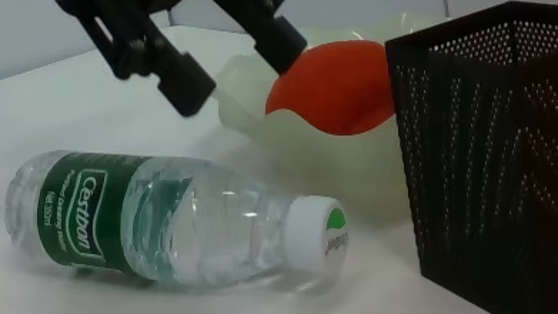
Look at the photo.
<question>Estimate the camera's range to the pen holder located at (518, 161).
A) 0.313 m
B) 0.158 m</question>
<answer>A</answer>
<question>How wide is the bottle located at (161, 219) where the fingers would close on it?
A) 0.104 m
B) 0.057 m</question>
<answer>B</answer>
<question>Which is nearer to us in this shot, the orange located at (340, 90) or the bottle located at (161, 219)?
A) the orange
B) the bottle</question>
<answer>B</answer>
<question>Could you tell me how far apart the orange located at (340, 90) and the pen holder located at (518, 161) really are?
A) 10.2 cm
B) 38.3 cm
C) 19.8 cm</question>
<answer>C</answer>
